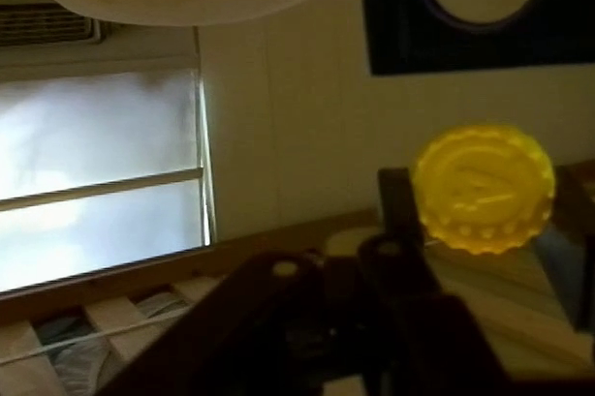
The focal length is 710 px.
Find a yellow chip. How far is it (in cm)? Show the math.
Position in the image: (483, 178)
Edge pixels: (415, 189), (553, 189)
Apparent size = 553 - 415 = 138 px
Actual size ~ 3.0 cm
Depth = focal length * actual size / apparent size = 710 * 3.0 / 138 = 15.4 cm
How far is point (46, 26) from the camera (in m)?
1.126
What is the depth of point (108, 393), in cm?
9.1
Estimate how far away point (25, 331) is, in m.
1.041
